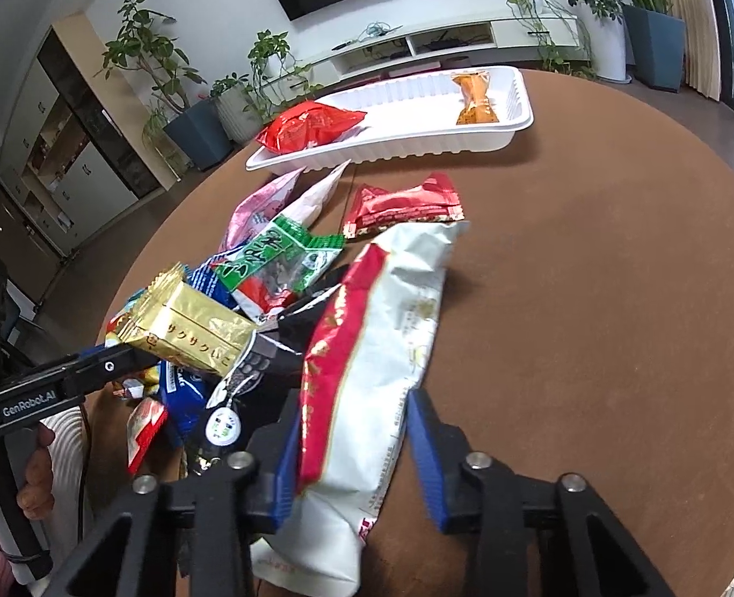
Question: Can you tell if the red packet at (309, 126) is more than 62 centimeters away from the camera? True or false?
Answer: false

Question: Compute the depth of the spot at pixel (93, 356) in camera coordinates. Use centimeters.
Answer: 11.4 centimeters

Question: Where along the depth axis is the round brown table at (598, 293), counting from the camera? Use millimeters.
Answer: 131 millimeters

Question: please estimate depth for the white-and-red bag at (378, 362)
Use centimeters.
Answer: 12.0 centimeters

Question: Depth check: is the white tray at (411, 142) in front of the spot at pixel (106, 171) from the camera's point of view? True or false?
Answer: true

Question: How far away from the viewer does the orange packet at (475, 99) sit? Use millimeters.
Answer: 259 millimeters

